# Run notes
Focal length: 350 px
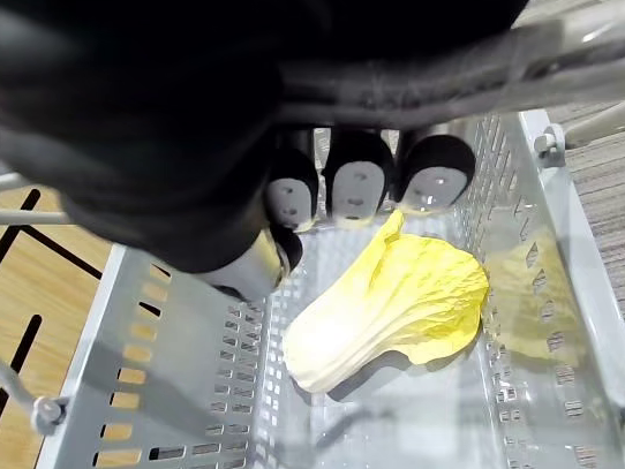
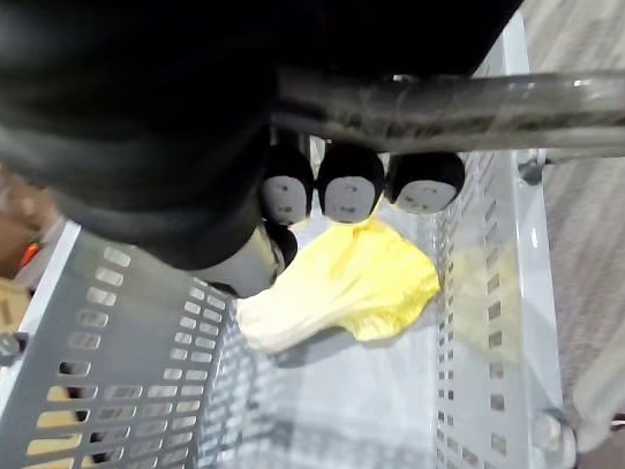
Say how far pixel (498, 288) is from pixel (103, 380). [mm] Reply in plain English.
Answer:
They're about 244 mm apart.
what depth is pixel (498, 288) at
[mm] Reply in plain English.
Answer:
Approximately 156 mm.
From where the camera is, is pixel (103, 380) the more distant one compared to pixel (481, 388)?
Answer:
Yes
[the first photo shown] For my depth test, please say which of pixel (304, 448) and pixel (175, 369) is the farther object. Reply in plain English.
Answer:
pixel (304, 448)
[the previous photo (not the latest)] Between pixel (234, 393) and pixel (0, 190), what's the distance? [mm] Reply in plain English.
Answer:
About 268 mm.
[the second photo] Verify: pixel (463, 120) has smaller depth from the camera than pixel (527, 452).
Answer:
Yes
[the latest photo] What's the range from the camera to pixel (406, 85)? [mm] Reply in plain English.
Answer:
Pixel (406, 85) sits about 66 mm away.
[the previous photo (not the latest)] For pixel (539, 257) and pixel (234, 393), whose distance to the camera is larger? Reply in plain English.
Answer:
Pixel (234, 393) is further away.
